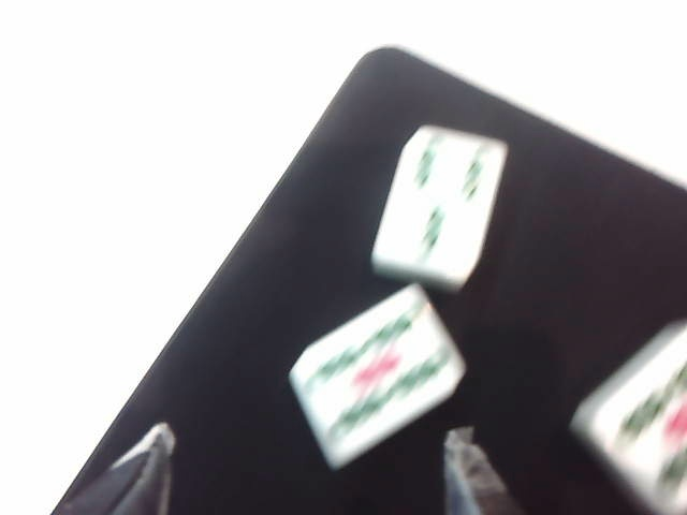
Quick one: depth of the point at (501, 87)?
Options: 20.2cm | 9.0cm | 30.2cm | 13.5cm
20.2cm
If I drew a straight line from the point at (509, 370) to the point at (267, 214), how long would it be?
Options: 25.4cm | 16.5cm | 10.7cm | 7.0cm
10.7cm
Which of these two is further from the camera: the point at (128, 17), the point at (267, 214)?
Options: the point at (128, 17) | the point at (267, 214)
the point at (128, 17)
